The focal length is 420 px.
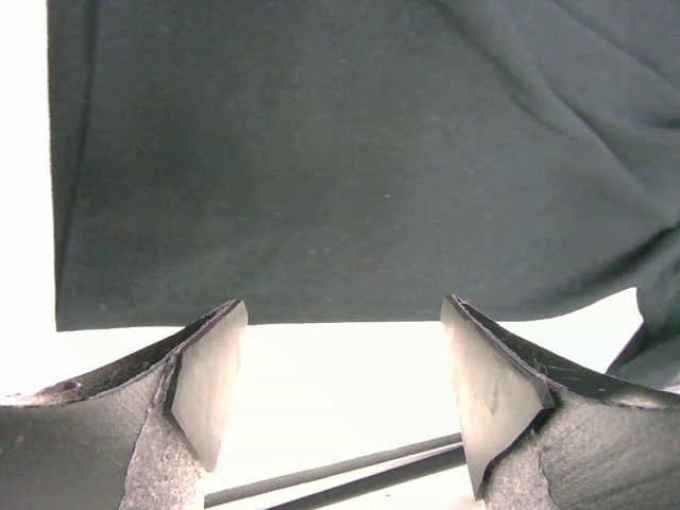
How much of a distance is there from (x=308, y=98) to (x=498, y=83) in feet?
0.35

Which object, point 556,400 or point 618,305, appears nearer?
point 556,400

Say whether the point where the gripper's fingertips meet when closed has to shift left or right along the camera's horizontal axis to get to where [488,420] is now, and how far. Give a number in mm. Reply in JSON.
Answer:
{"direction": "right", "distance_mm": 36}

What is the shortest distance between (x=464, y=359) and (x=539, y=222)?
0.609 ft

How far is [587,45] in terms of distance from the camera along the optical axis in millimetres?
233

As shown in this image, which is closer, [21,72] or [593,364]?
[21,72]

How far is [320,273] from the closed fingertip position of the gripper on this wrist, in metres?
0.06

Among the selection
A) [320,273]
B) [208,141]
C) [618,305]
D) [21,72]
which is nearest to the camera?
[21,72]

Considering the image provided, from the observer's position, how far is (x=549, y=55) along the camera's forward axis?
223mm

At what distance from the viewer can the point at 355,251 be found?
0.21m

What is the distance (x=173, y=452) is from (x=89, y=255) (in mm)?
97

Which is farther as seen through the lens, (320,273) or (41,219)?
(320,273)

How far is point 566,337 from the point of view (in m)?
0.35

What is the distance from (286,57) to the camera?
15.9 centimetres

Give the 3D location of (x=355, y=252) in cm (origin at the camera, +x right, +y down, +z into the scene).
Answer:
(0.5, -0.2, 20.9)

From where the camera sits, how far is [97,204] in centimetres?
14.7

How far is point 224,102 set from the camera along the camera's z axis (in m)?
0.15

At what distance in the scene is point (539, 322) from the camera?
0.32 meters

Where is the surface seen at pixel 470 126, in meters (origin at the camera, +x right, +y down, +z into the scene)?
(0.064, -0.067, 0.215)

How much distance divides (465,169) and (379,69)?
7.5 cm

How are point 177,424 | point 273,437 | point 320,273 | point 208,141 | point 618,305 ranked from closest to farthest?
point 177,424 → point 208,141 → point 320,273 → point 273,437 → point 618,305

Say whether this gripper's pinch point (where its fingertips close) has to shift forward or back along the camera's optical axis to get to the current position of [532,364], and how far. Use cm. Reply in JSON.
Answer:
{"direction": "back", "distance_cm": 6.3}

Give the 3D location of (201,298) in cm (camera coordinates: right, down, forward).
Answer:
(-6.2, 1.8, 17.9)

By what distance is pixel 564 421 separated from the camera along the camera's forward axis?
65 millimetres

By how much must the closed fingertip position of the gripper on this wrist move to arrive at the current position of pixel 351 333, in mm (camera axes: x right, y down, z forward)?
(5, 23, 80)

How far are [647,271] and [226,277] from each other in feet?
1.24

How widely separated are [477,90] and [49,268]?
7.99 inches
